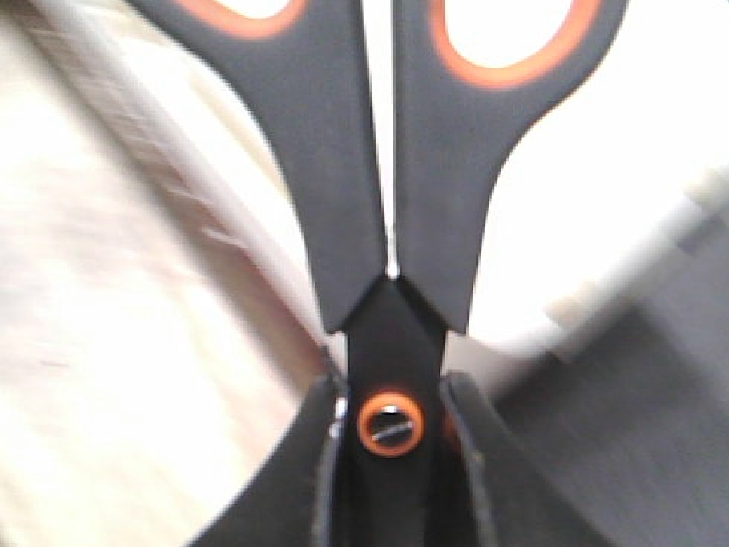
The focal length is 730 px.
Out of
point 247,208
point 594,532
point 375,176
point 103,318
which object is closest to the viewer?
point 594,532

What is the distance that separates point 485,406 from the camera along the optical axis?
102mm

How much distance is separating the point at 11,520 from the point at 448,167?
26.9 centimetres

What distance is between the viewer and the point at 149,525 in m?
0.303

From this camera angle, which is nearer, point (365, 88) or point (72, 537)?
point (365, 88)

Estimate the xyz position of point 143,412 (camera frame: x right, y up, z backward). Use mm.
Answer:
(-95, -59, -322)

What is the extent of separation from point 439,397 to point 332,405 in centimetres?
1.5

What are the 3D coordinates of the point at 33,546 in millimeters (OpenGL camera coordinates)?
(-126, -104, -291)

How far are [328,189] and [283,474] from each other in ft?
0.118

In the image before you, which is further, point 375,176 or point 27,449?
point 27,449

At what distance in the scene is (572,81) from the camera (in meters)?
0.093

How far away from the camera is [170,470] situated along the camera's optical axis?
31.4cm

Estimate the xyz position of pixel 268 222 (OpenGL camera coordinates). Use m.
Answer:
(-0.033, 0.018, -0.253)

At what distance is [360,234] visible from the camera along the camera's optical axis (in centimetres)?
9.8

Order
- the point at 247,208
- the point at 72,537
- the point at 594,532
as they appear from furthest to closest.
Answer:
the point at 72,537 → the point at 247,208 → the point at 594,532

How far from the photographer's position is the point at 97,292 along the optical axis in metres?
0.342

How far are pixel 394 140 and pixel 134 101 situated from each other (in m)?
0.216

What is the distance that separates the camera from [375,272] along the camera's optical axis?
0.100 m

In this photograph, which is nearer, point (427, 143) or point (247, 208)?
point (427, 143)

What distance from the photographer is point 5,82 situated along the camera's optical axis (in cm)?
38.3

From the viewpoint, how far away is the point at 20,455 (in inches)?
11.95

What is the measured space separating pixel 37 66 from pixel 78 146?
5.6cm
